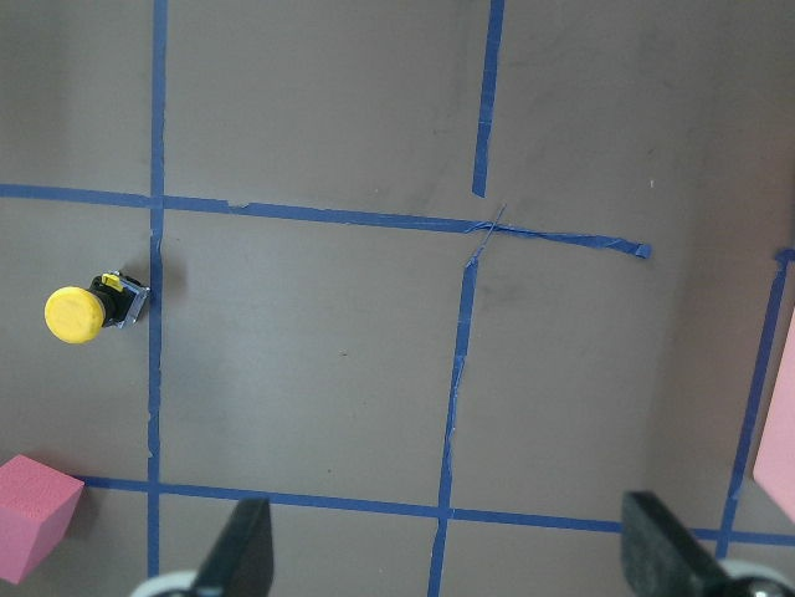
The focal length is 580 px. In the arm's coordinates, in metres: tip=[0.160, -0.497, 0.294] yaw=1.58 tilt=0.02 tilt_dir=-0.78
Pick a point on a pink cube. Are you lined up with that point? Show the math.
Pink cube: at (40, 496)
Spot straight below the gripper: (423, 330)
Offset right in the picture ≈ -0.301 m
Offset up in the picture ≈ -0.121 m
Picture right, in the arm's axes = (cos(yaw), sin(yaw)) = (cos(1.58), sin(1.58)) = (-0.009, 1.000)
Picture up, in the arm's axes = (-sin(yaw), cos(yaw)) = (-1.000, -0.009)
Move = offset right × picture right + offset up × picture up = -0.301 × (-0.009, 1.000) + (-0.121) × (-1.000, -0.009) = (0.124, -0.300) m
New position = tip + move = (0.160, -0.497) + (0.124, -0.300) = (0.284, -0.797) m
Distance to move = √(0.124² + (-0.300)²) = 0.325 m
Lined up (within 0.02 m)? 0.325 ≥ 0.02, so no
